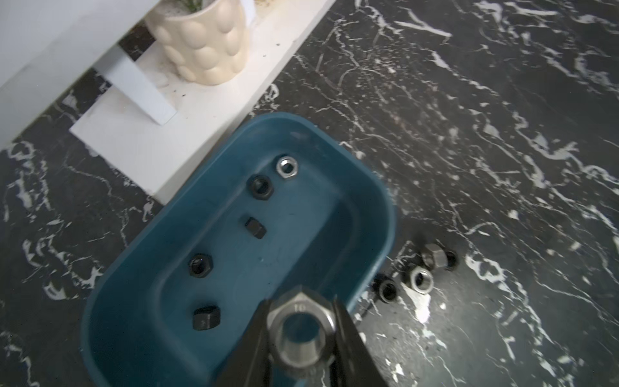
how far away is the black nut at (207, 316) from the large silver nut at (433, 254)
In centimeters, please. About 23.5cm.
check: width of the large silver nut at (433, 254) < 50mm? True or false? True.
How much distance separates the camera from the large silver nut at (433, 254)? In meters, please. About 0.232m.
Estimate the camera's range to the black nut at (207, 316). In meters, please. About 0.203m.
